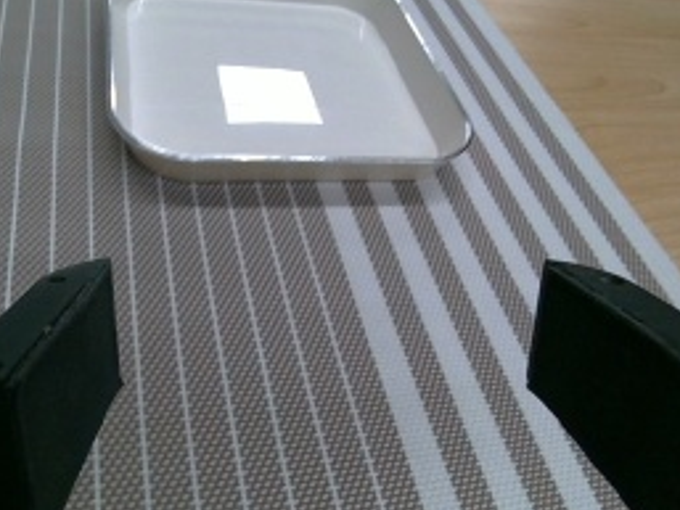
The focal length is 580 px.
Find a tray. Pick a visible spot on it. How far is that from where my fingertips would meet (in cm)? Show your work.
Where the fingertips would meet: at (324, 300), depth ≈ 11.4 cm
Tray: at (281, 83), depth ≈ 27.2 cm
Forward = object depth - fingertip depth = 27.2 - 11.4 = 15.8 cm
Right of the fingertips ≈ -0.7 cm
Down from the fingertips ≈ -9.2 cm
Total distance = √(forward² + right² + down²) = √(15.8² + (-0.7)² + (-9.2)²) = 18.3 cm
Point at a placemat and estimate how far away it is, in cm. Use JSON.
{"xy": [332, 442], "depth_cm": 17.0}
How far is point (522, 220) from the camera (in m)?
0.244
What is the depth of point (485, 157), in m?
0.267
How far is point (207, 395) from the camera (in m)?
0.171
